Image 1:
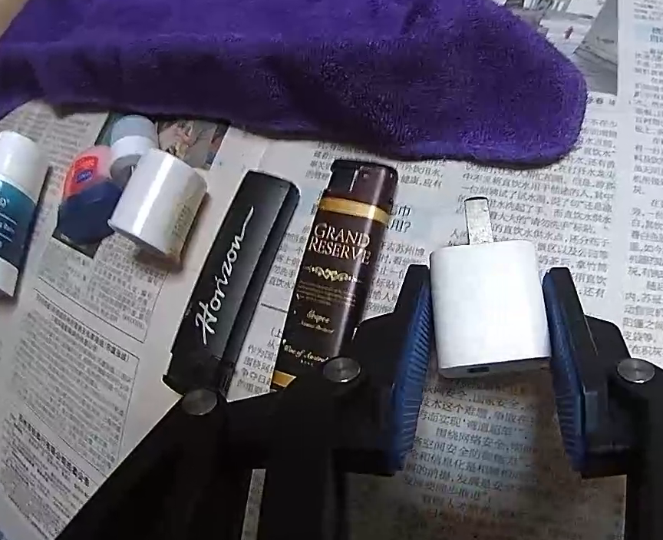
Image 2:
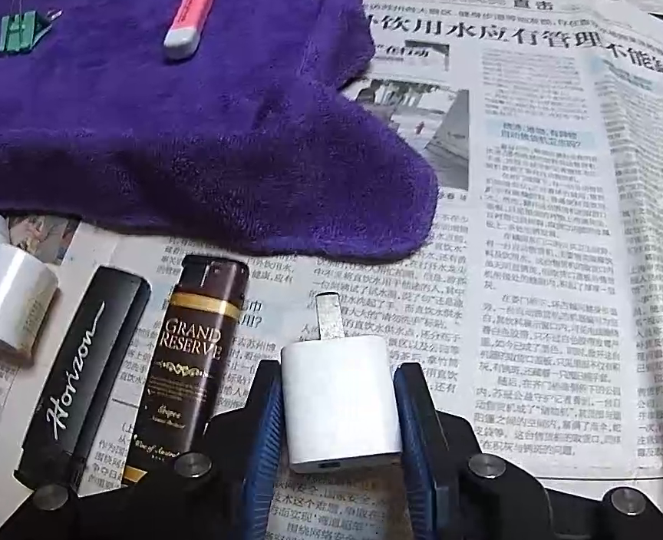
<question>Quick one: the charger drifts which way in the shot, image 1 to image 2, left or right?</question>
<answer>Left.</answer>
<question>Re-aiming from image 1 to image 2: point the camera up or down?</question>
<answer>Up.</answer>
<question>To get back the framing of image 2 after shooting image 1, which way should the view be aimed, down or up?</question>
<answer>Up.</answer>
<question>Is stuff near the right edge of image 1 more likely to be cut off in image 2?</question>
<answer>No.</answer>
